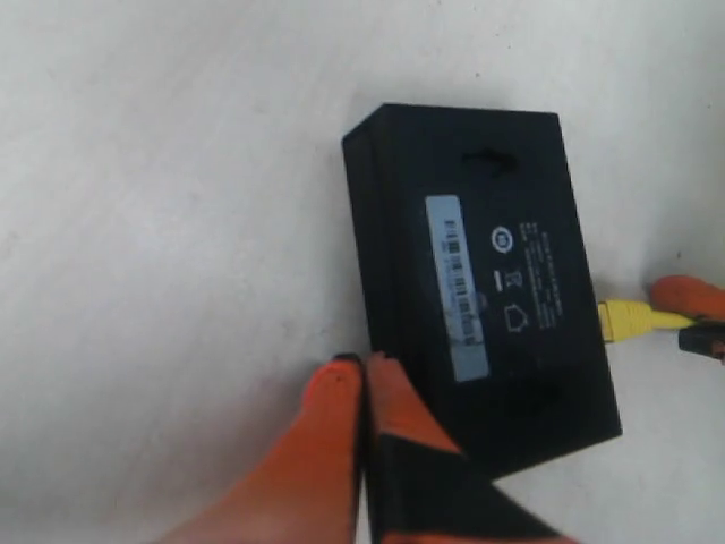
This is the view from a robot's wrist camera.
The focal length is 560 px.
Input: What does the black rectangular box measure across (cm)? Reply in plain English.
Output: I'd say 5.5 cm.
